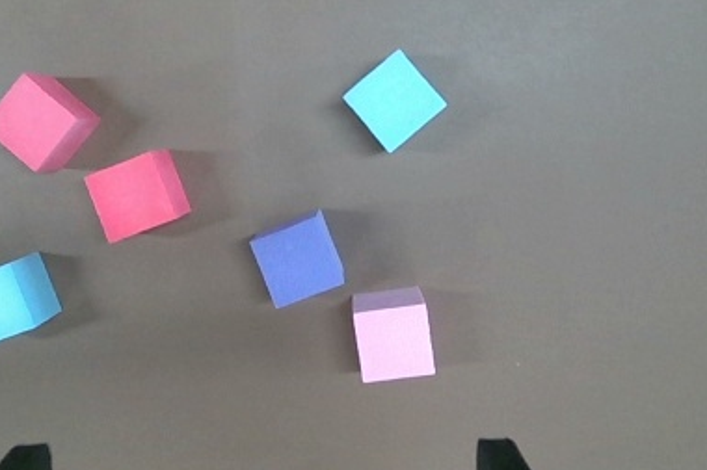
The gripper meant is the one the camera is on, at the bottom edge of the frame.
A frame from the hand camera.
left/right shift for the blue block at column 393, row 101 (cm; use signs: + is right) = 7.8
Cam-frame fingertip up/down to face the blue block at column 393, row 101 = up
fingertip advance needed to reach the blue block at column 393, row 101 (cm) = 41.7
